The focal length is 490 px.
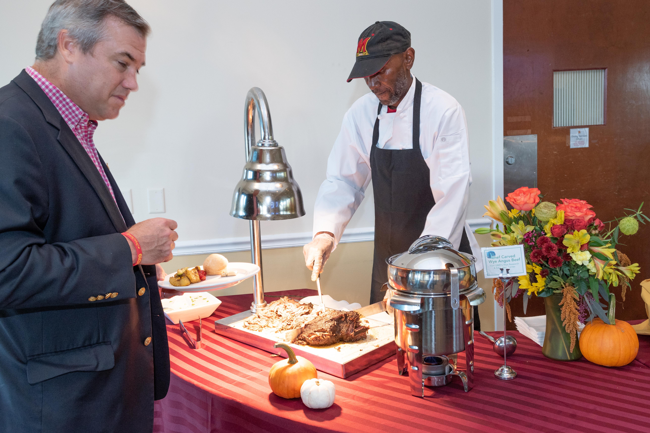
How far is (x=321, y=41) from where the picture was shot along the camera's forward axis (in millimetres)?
2918

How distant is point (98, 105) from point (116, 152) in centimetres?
163

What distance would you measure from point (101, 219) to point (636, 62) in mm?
3394

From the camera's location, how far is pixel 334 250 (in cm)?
272

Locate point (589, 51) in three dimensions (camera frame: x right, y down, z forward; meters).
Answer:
(1.68, -1.05, 3.13)

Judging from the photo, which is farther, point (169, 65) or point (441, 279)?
point (169, 65)

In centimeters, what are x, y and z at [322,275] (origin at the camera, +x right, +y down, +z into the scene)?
(-2, 37, 312)

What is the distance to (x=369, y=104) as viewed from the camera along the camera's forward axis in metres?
2.42

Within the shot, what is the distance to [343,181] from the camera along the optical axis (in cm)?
249

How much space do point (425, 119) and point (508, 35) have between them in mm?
1322

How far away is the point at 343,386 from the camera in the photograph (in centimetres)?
133

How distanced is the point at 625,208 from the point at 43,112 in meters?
2.72

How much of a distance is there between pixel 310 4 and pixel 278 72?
43 cm

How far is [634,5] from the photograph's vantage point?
3.11m

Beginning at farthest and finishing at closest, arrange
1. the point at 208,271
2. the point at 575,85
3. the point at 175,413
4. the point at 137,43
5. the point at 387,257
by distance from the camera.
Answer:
the point at 575,85 → the point at 387,257 → the point at 208,271 → the point at 175,413 → the point at 137,43

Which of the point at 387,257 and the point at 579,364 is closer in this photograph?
the point at 579,364

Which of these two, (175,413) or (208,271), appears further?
(208,271)

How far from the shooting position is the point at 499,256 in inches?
54.2

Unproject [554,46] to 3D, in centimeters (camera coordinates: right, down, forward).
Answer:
(144, -107, 311)

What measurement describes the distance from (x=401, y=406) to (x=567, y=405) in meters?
0.40

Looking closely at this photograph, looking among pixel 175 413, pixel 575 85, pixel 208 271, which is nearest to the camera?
pixel 175 413

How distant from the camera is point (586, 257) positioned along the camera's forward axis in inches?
52.6

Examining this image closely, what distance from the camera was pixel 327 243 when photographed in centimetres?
209
